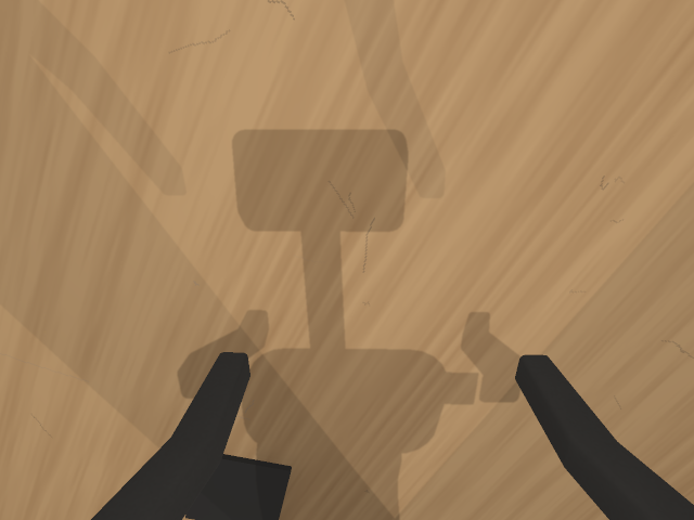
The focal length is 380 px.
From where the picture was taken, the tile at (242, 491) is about 19.4 centimeters away.
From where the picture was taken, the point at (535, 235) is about 14.3 centimeters away.
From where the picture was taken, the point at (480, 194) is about 13.7 centimeters away.
